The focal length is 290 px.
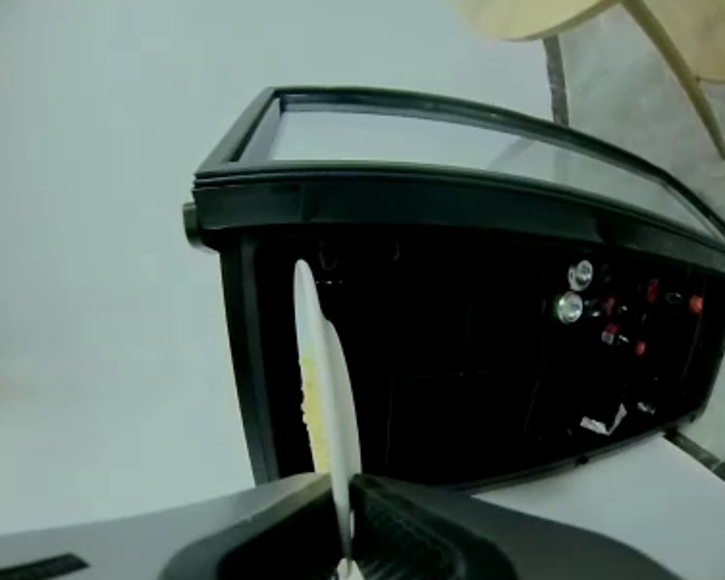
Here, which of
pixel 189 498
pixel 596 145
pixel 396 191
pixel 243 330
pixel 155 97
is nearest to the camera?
pixel 396 191

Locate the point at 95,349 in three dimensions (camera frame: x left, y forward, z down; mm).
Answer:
(903, 760, 169)

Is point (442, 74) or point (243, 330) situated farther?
point (442, 74)

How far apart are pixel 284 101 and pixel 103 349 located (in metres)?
0.946

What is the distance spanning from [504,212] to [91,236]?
3.556 ft

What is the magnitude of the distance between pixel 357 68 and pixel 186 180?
58.5 centimetres

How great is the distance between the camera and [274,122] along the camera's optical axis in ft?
1.195

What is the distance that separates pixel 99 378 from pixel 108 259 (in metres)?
0.424

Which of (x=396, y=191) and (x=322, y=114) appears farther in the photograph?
(x=322, y=114)

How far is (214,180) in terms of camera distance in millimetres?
191

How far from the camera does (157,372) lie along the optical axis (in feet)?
2.628

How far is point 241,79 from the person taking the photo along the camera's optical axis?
28.81 inches

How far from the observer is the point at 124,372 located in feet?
2.572

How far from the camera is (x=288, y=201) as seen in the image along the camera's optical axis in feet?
0.695

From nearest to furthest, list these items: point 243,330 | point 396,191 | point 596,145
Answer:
point 396,191 < point 243,330 < point 596,145

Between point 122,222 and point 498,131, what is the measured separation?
0.995 meters

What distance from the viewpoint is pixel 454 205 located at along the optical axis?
23.0cm

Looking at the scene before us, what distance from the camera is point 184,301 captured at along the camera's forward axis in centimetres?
79.2

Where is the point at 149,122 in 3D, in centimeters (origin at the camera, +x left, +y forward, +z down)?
(61.6, 70.6, -51.9)

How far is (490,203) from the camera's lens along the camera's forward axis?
0.757 ft

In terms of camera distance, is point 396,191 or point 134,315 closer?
point 396,191

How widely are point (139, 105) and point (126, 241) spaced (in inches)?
16.56

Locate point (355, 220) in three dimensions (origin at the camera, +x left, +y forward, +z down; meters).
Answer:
(0.005, 0.230, -0.055)
